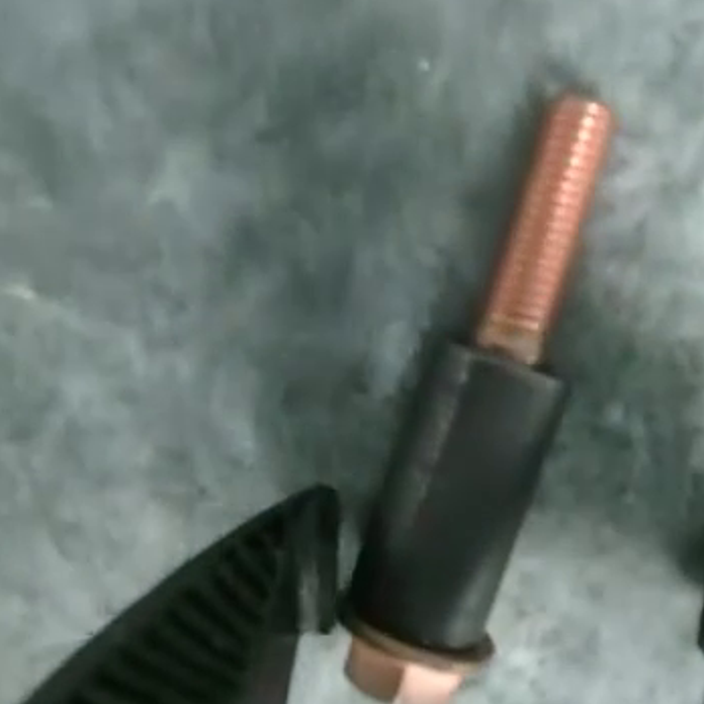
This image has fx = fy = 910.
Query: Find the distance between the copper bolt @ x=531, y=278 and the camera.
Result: Around 0.106 m.
